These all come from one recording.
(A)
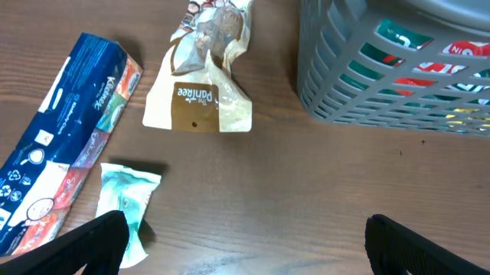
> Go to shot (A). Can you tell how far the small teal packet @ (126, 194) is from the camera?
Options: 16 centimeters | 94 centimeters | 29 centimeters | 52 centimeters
29 centimeters
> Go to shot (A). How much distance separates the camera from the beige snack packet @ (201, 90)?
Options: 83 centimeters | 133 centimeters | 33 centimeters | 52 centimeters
33 centimeters
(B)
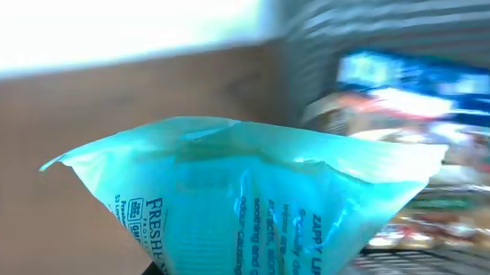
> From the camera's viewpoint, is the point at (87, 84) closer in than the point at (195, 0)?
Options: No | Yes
No
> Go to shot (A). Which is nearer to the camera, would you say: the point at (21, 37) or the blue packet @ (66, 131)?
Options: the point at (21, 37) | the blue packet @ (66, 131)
the blue packet @ (66, 131)
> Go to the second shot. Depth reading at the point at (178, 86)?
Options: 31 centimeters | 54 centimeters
54 centimeters
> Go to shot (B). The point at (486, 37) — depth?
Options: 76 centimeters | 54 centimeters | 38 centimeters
38 centimeters
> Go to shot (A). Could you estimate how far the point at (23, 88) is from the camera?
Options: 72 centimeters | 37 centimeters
37 centimeters
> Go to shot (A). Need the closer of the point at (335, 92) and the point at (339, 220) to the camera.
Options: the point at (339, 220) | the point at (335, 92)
the point at (335, 92)
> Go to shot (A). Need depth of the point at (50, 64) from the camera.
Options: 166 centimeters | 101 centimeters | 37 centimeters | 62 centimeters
37 centimeters
